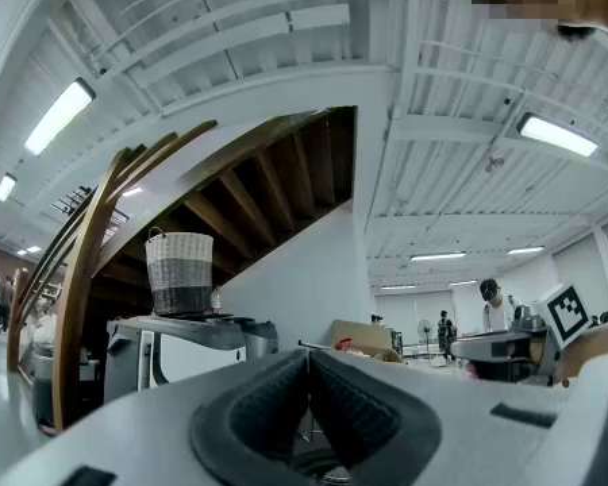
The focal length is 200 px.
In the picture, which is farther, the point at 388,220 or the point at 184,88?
the point at 388,220

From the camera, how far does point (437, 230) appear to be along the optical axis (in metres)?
3.144

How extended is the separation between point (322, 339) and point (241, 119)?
81.28 inches

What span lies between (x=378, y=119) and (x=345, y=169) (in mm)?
737

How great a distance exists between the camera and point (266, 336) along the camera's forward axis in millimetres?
1555

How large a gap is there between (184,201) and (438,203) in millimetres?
3093

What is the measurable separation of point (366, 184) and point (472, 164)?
1303mm

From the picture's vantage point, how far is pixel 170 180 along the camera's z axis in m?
1.223

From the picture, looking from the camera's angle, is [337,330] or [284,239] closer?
[337,330]

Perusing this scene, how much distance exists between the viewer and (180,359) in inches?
28.03

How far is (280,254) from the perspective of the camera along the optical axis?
229.7 cm

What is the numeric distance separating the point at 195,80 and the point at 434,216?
11.416 ft

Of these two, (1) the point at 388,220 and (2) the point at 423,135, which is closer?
(2) the point at 423,135

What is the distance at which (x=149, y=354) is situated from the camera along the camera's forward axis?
2.293 ft

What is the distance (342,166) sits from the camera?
1975mm

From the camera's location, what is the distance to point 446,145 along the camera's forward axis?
1.673m

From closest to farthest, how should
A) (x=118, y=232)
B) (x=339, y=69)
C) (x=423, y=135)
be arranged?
(x=339, y=69) → (x=118, y=232) → (x=423, y=135)

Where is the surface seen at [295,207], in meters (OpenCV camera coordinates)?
(-0.092, -0.374, 2.106)

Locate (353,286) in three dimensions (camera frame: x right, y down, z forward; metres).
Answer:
(0.537, 0.478, 2.153)

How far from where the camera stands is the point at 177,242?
3.192 feet

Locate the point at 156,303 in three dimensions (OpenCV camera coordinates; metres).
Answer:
(-0.786, 0.311, 0.920)

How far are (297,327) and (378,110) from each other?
6.684ft

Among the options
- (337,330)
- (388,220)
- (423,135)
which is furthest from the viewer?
(388,220)
